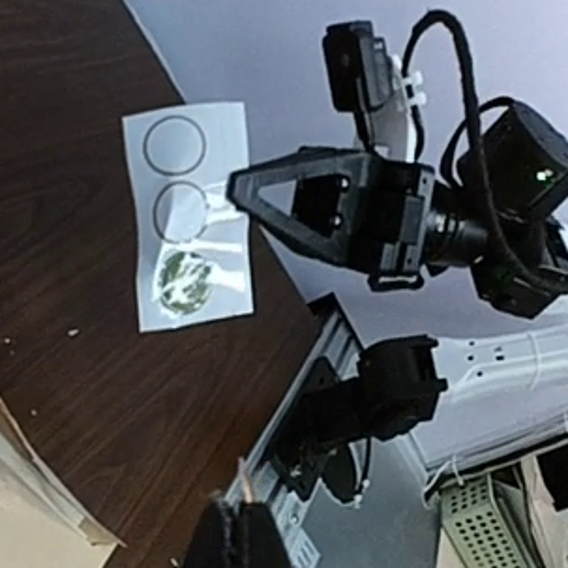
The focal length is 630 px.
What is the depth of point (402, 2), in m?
0.700
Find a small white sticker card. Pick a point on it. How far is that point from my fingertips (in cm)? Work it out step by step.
Where the fingertips would meet: at (236, 530), depth ≈ 9.3 cm
Small white sticker card: at (182, 147), depth ≈ 32.2 cm
Ahead = object depth - fingertip depth = 32.2 - 9.3 = 22.9 cm
Right of the fingertips ≈ -2.5 cm
Down from the fingertips ≈ -8.2 cm
Total distance = √(ahead² + right² + down²) = √(22.9² + (-2.5)² + (-8.2)²) = 24.5 cm
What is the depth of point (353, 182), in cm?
34.5
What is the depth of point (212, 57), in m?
0.803
